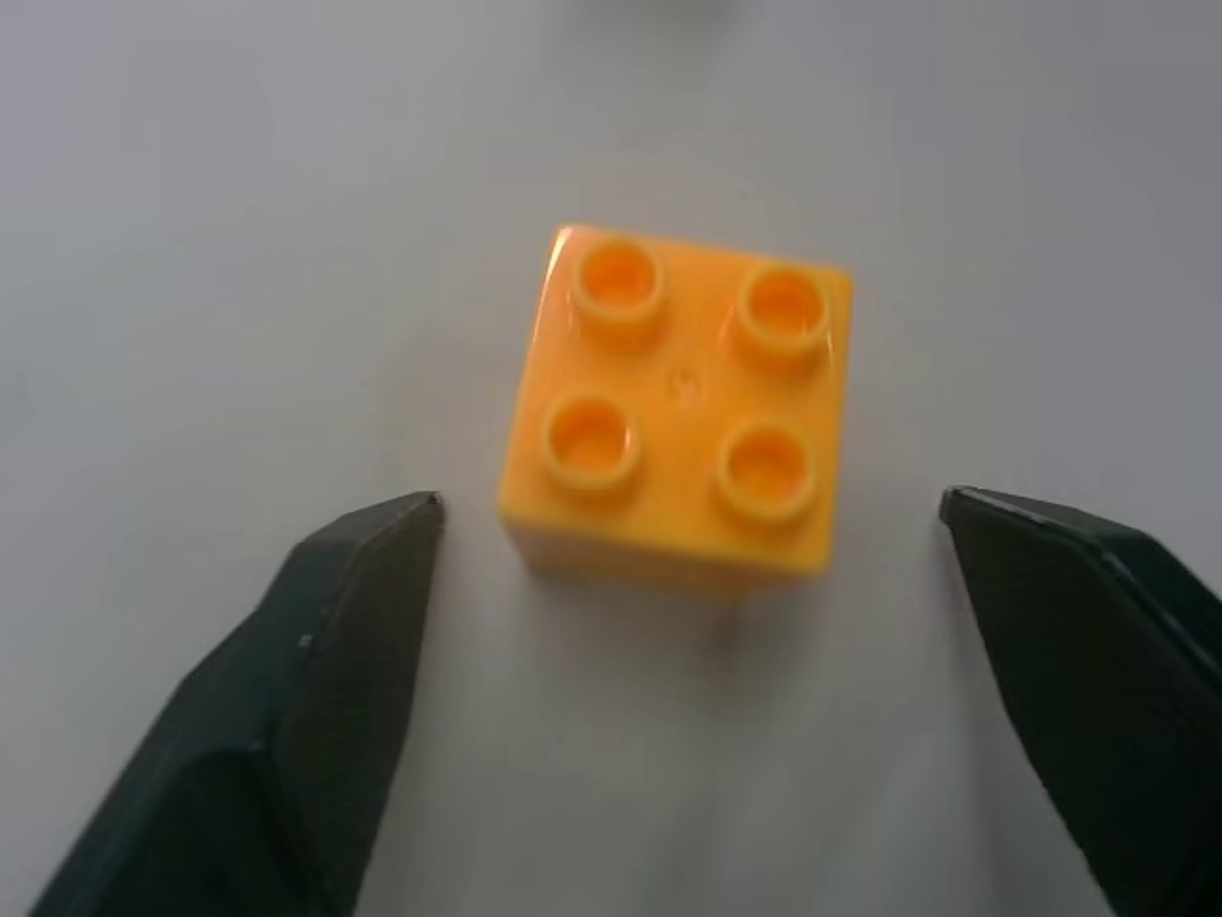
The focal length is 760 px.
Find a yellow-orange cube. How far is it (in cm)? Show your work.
Pixel: (673, 457)
Edges: (520, 390), (839, 442)
Apparent size = √((839 − 520)² + (442 − 390)²) = 323 px
Actual size ≈ 3.4 cm
Distance from the camera = focal length × actual size / apparent size = 760 × 3.4 / 323 = 8.0 cm
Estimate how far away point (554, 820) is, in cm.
9.1
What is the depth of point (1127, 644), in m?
0.07
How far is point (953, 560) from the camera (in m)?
0.10
